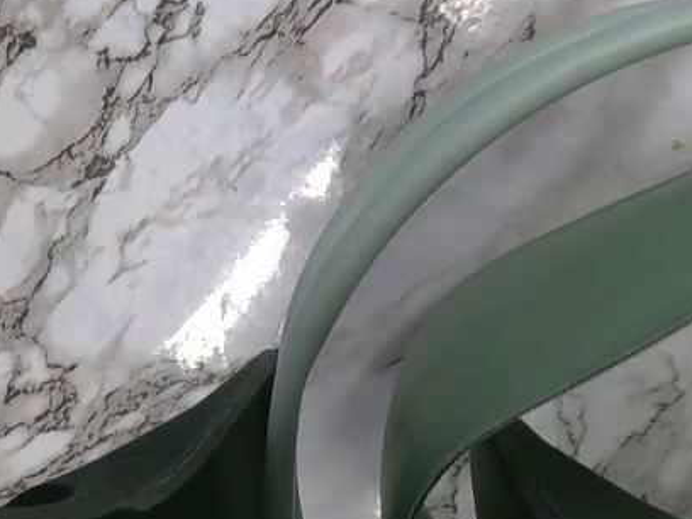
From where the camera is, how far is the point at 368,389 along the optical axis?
0.180m

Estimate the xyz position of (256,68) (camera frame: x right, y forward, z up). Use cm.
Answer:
(-2.1, 17.0, 4.6)

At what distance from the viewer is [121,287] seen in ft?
0.593

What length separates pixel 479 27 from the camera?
6.48 inches

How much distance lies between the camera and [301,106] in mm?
171

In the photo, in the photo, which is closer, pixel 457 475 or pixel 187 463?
pixel 187 463

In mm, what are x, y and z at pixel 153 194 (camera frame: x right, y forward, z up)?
(-49, 176, 16)

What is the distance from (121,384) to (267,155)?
0.074 metres

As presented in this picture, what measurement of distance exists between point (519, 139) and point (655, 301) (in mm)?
86

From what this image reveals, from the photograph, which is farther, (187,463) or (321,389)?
(321,389)

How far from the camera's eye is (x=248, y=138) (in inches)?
6.79

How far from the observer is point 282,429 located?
12.6cm

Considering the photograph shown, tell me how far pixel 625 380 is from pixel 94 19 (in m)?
0.164

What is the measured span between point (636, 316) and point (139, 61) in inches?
5.33

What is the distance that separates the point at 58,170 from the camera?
0.177 m

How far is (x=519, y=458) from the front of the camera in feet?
0.313

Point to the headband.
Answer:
[585,280]
